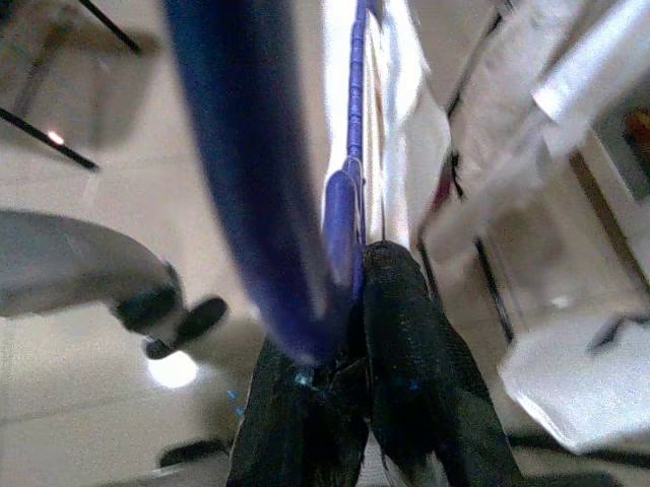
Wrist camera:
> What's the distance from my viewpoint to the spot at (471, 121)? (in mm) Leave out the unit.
526
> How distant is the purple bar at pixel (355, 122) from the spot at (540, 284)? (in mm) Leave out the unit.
955
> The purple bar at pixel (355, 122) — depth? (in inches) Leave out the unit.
4.4
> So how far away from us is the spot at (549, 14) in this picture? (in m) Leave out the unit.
0.377
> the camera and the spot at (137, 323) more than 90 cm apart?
no
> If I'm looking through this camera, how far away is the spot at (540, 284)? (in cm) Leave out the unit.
92.7
